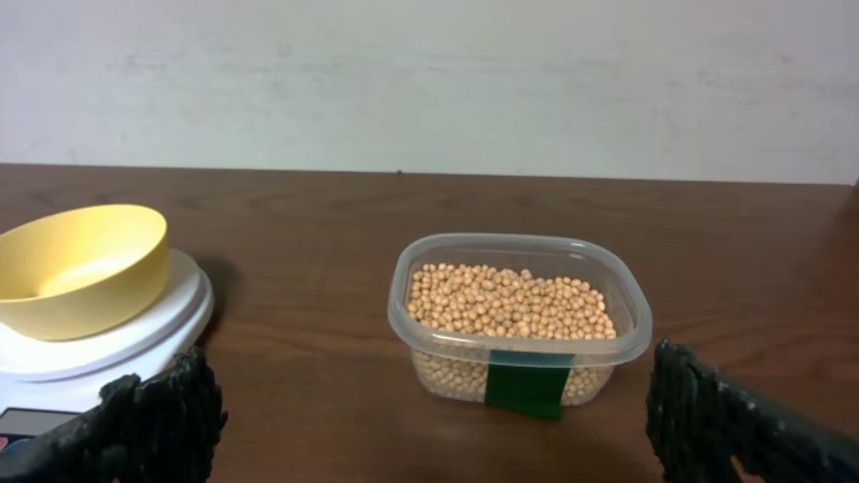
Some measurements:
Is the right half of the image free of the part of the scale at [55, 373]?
Yes.

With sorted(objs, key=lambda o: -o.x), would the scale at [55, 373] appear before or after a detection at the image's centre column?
After.

